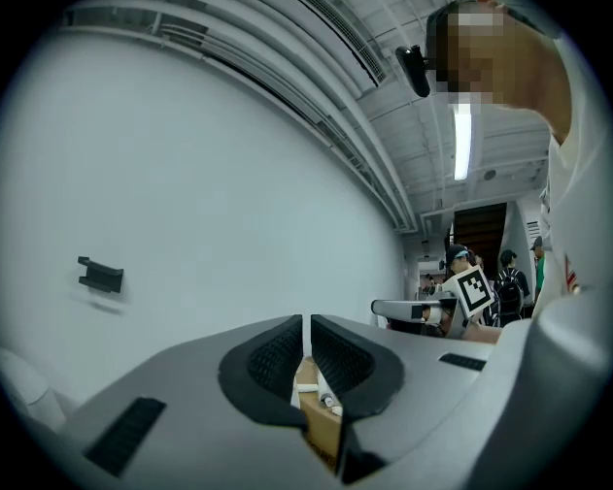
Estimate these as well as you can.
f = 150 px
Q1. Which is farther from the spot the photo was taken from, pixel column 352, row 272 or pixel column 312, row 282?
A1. pixel column 352, row 272

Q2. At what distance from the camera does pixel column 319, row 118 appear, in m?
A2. 1.12

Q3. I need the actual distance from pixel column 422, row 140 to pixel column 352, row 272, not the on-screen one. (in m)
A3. 1.81

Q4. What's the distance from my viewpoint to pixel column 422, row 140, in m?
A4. 1.28

